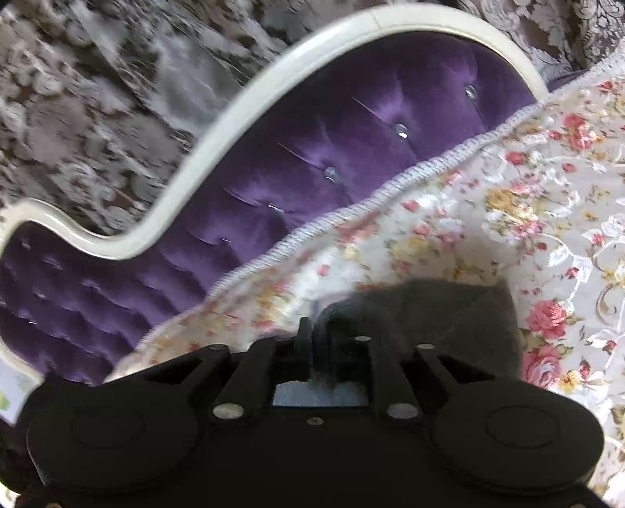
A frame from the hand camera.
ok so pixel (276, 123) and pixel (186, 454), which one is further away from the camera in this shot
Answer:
pixel (276, 123)
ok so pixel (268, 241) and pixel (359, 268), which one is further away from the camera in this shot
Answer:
pixel (268, 241)
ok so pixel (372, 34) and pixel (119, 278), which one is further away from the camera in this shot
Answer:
pixel (119, 278)
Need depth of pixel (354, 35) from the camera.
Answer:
0.276 metres
